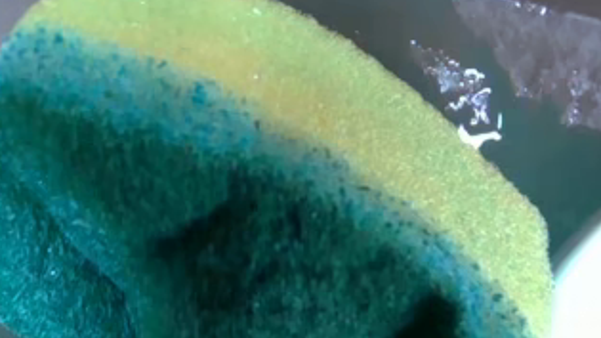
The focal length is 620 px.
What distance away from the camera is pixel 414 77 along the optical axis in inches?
11.42

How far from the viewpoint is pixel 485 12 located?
300 millimetres

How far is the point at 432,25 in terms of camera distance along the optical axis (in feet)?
0.946

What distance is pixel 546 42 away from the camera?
320 mm

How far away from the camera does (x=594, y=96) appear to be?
0.342 m

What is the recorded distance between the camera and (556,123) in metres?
0.334

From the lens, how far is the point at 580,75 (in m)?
0.334
